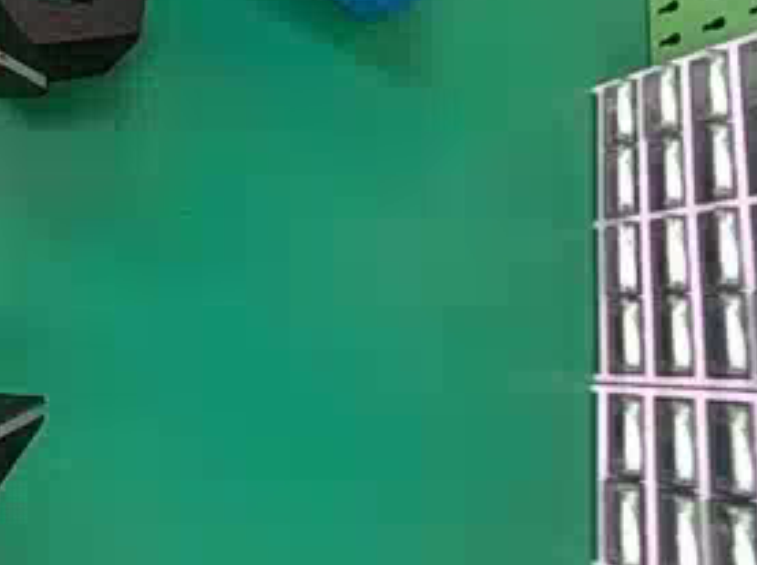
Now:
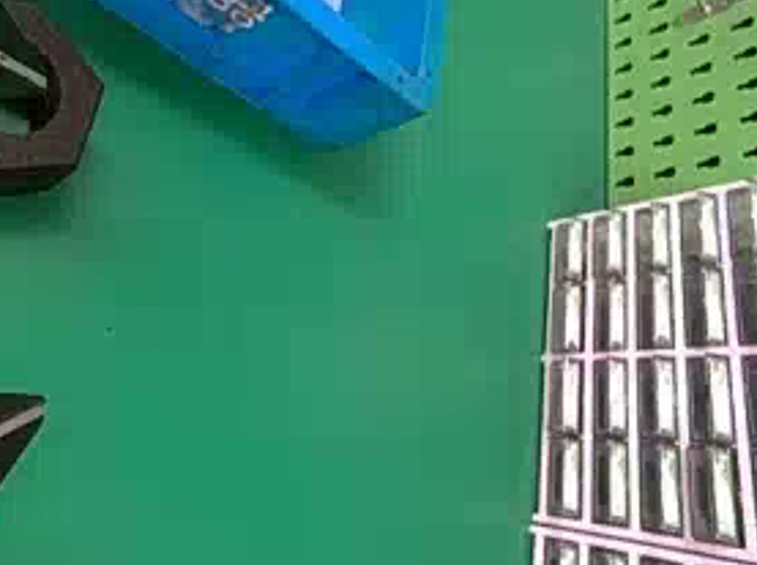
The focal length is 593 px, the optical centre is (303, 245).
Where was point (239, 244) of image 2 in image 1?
[296, 121]
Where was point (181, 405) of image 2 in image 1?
[261, 283]
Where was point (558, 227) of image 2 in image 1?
[605, 91]
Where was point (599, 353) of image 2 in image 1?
[656, 212]
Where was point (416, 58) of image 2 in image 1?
out of view
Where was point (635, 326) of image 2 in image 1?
[693, 180]
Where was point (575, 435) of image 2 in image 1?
[634, 295]
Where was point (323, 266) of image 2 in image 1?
[380, 140]
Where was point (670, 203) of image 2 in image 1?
[729, 48]
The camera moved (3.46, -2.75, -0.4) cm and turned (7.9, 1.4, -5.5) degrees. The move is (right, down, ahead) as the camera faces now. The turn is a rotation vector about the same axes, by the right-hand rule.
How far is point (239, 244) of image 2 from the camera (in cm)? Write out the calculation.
Same point in image 1: (296, 121)
Lens distortion: small
Corrected for the turn = (296, 121) rotated by (-7.9, -1.4, 5.5) degrees = (290, 204)
Parallax in x = 290 - 239 = 51 px
Pixels from centre = 290 - 303 = -13 px
Depth = (focal length × move right - pixels from centre × move ahead) / parallax = (593 × 3.46 - (-13) × (-0.4)) / 51 = (2051.78 - 5.2) / 51 = 2046.58 / 51 = 40.1 cm
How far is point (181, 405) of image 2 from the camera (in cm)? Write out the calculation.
Same point in image 1: (261, 283)
Lens distortion: small
Corrected for the turn = (261, 283) rotated by (-7.9, -1.4, 5.5) degrees = (238, 361)
Parallax in x = 238 - 181 = 57 px
Pixels from centre = 238 - 303 = -65 px
Depth = (focal length × move right - pixels from centre × move ahead) / parallax = (593 × 3.46 - (-65) × (-0.4)) / 57 = (2051.78 - 26) / 57 = 2025.78 / 57 = 35.5 cm
